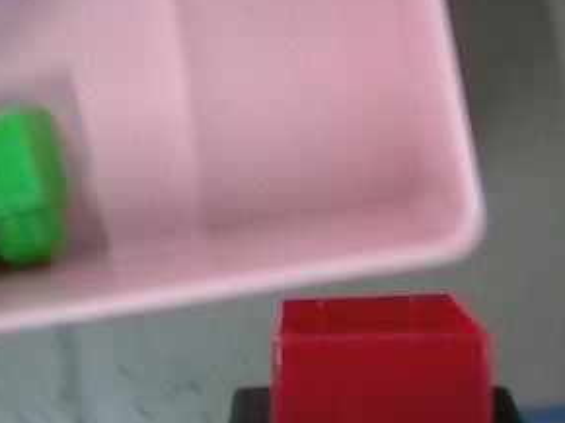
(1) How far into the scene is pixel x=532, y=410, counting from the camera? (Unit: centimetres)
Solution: Looks like 36.3 centimetres.
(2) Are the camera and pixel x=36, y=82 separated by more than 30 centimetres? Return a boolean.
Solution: True
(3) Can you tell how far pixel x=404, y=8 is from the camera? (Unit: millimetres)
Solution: I'd estimate 356 millimetres.
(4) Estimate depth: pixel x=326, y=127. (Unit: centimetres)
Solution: It's roughly 37.4 centimetres from the lens.
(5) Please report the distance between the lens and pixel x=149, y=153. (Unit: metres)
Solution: The depth is 0.384 metres.
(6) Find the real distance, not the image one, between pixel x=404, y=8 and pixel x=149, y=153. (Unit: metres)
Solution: Looks like 0.123 metres.
